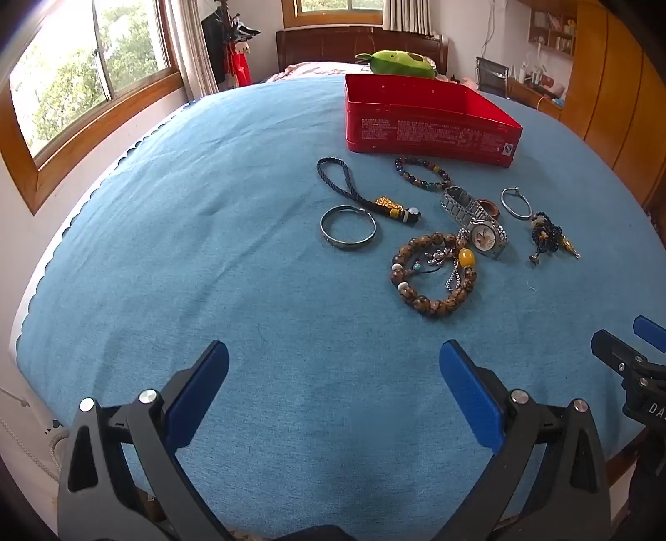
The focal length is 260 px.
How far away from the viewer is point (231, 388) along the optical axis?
110 millimetres

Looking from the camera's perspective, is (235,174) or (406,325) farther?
(235,174)

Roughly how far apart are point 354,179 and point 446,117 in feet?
0.41

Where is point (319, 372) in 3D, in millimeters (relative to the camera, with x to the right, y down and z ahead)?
(-7, 46, 114)

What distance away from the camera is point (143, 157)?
30.2 centimetres

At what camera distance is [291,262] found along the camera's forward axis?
0.15m

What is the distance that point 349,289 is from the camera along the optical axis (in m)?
0.14

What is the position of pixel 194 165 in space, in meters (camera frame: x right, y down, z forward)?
(-0.163, -0.127, 0.247)

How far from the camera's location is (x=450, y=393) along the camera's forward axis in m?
0.10

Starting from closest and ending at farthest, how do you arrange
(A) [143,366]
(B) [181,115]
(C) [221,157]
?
(A) [143,366], (C) [221,157], (B) [181,115]

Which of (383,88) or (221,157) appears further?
(383,88)

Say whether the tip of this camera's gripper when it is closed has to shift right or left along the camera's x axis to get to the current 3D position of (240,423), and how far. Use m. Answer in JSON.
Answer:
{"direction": "left", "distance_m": 0.043}

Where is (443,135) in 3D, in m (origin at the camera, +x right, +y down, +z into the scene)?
(0.115, -0.145, 0.222)

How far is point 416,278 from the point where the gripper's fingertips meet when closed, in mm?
59

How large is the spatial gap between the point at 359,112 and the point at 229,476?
28.8 centimetres

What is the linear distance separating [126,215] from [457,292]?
31.2 centimetres

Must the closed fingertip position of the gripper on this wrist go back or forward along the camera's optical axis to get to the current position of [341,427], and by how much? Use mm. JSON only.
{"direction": "back", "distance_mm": 32}

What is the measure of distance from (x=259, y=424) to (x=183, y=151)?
0.35 meters

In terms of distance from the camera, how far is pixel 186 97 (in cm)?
135.5

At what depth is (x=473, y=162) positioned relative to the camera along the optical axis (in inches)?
8.95

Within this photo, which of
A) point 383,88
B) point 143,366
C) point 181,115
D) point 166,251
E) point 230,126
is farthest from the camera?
point 181,115

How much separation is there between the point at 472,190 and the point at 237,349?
0.21m

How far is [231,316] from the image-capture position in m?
0.13

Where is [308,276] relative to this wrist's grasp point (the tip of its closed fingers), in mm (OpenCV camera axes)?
(-15, -33, 16)

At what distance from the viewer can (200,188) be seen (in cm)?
21.2

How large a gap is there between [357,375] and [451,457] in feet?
0.20

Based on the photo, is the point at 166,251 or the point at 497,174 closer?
the point at 166,251
